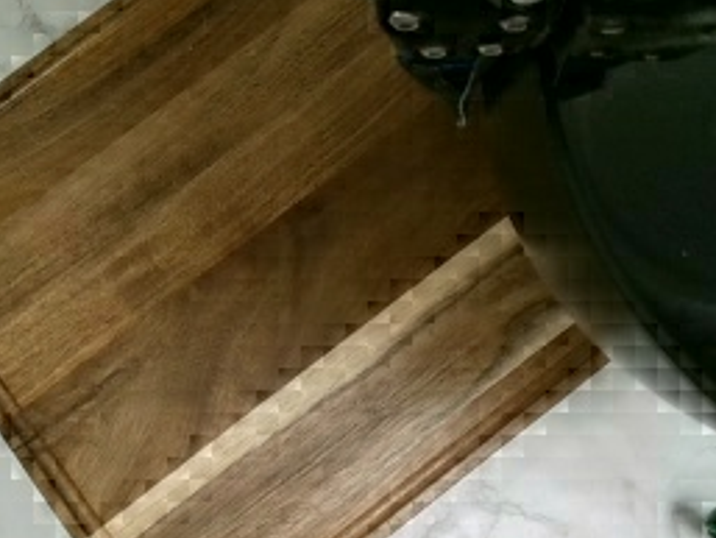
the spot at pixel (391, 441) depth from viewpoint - 17.3 inches
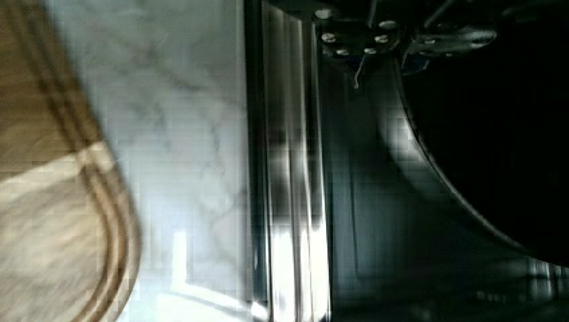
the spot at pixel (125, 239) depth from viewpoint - 8.0 inches
